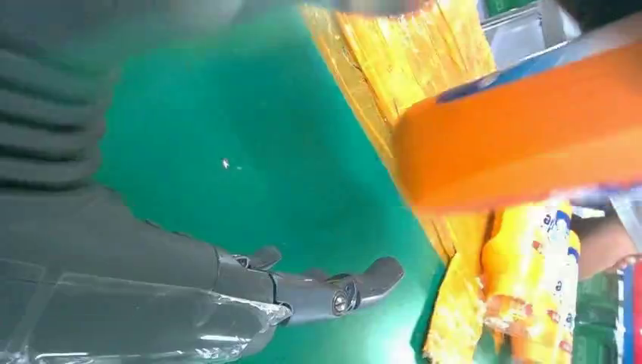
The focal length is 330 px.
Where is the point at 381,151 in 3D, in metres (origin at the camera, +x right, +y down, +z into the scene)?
(0.057, -0.031, 0.307)

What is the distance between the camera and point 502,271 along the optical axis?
1.437 ft

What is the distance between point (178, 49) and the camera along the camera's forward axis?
16.7 cm

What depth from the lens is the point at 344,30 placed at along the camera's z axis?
26.8cm

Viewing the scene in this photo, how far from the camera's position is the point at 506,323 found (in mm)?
443

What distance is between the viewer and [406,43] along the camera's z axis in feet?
1.074

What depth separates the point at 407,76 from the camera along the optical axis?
33.0cm

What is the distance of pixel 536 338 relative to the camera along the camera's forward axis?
0.465m

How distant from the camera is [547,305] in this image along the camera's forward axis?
47.0 centimetres

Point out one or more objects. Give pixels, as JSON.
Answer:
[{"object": "bottle", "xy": [522, 145]}]

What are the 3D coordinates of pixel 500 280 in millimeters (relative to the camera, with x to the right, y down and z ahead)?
(240, 128, 436)
